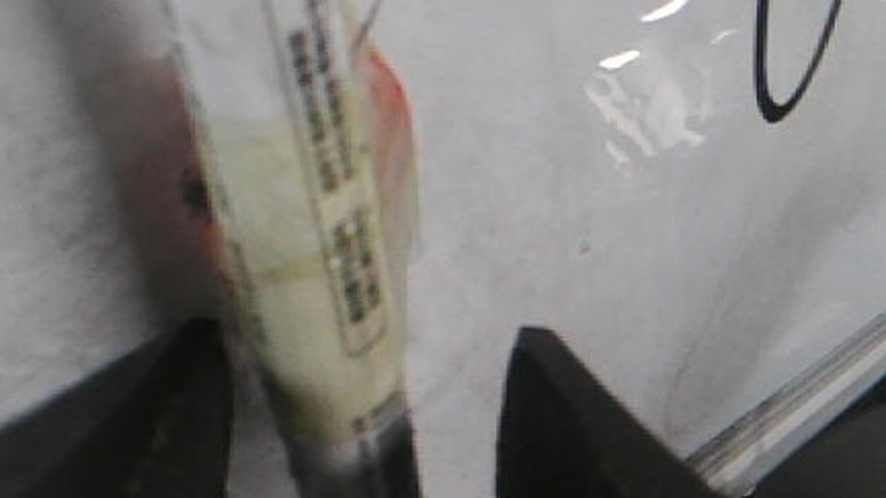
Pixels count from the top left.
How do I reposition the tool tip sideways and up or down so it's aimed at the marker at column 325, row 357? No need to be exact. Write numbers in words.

left zero centimetres and up two centimetres

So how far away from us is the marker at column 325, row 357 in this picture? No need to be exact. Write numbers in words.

nine centimetres

